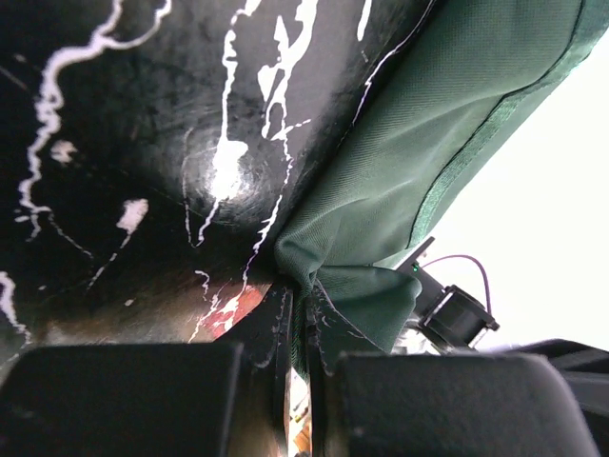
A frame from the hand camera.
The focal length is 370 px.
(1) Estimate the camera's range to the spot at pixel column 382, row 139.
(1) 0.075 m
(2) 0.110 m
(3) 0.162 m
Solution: (2)
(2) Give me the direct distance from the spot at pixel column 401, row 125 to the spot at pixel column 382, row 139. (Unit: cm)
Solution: 0.7 cm
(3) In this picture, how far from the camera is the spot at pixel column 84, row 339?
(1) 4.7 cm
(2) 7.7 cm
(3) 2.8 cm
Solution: (2)
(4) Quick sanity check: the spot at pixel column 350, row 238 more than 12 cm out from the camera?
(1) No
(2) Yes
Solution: (2)
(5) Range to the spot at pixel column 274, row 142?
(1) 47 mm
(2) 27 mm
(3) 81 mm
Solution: (3)
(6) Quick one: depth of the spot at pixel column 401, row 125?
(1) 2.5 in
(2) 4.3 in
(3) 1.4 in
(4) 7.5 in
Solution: (2)
